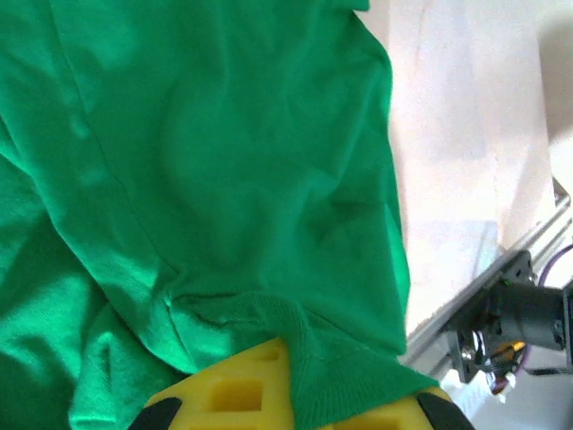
Input: camera to the spot at 565,335 distance pls
a) 19 inches
b) 13 inches
Output: b)
Input: how much further is the spot at 475,40 than the spot at 402,102 from the cam
a) 5 inches
b) 3 inches
Output: b)
Input: Is the spot at 86,265 more than 12 inches from where the picture was taken?
a) No
b) Yes
Output: a)
Input: depth of the spot at 292,231 relative to the spot at 185,295, how much more
a) 10 inches
b) 2 inches
c) 5 inches
Output: b)
Input: Find the depth of the spot at 266,57.
a) 4 inches
b) 8 inches
Output: b)
Input: Determine the distance from the spot at 292,231 to the spot at 565,335.
a) 12 inches
b) 19 inches
Output: a)
Input: How far is it from the spot at 402,102 over to the spot at 475,40?
a) 13 inches
b) 6 inches
c) 50 inches
d) 25 inches
Output: b)
